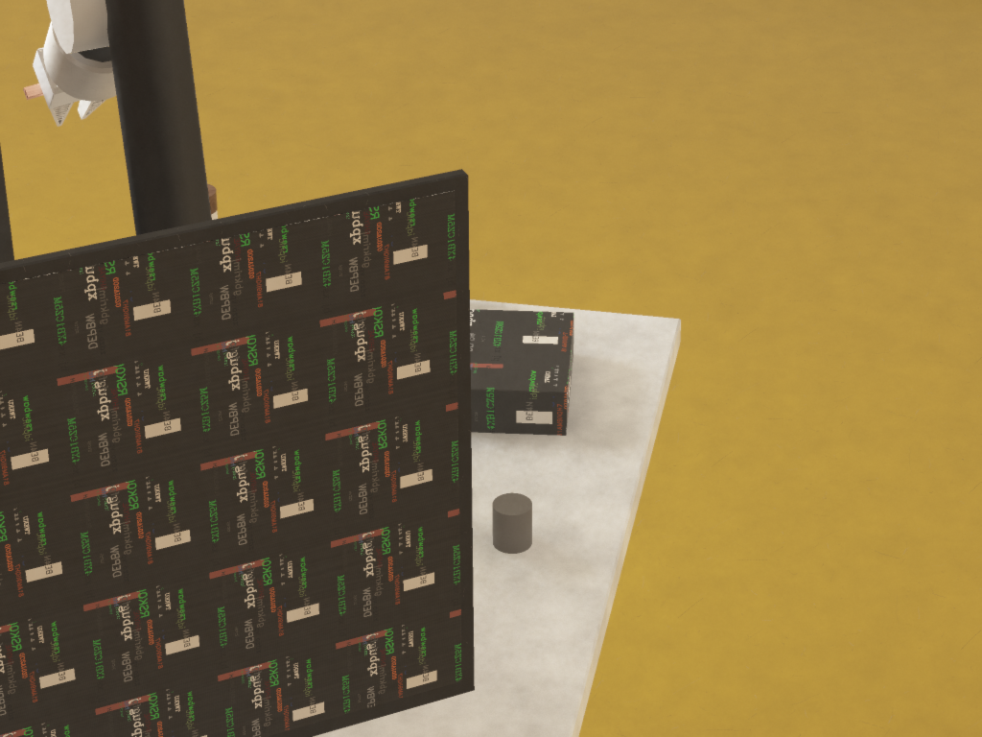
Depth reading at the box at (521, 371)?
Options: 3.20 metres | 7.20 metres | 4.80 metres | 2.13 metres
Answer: 2.13 metres
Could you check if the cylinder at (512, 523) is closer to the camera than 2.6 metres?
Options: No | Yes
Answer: Yes
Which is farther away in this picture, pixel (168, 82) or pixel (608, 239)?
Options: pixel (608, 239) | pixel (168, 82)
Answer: pixel (608, 239)
